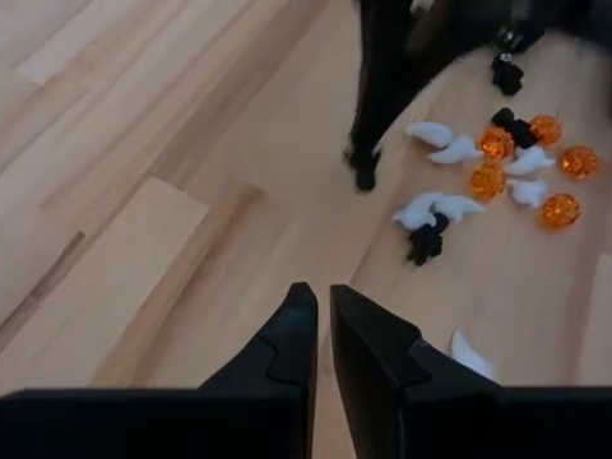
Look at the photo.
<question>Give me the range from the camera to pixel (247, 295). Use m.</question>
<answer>Roughly 0.23 m</answer>
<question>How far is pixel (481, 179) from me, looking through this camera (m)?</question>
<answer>Roughly 0.28 m</answer>
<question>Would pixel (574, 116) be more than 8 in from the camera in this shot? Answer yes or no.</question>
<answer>Yes</answer>
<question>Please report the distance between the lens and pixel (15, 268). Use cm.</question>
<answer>Roughly 21 cm</answer>
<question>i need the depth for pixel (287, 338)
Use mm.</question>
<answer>Roughly 73 mm</answer>
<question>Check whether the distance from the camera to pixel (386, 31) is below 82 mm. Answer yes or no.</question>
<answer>No</answer>
